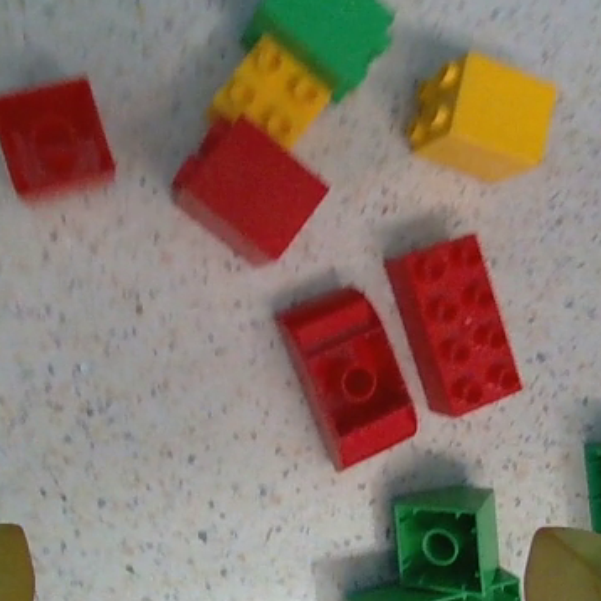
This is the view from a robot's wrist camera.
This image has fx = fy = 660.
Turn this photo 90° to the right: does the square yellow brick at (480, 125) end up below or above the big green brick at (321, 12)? Below.
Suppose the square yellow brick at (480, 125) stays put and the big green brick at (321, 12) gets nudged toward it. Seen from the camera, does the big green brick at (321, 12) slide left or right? Right.
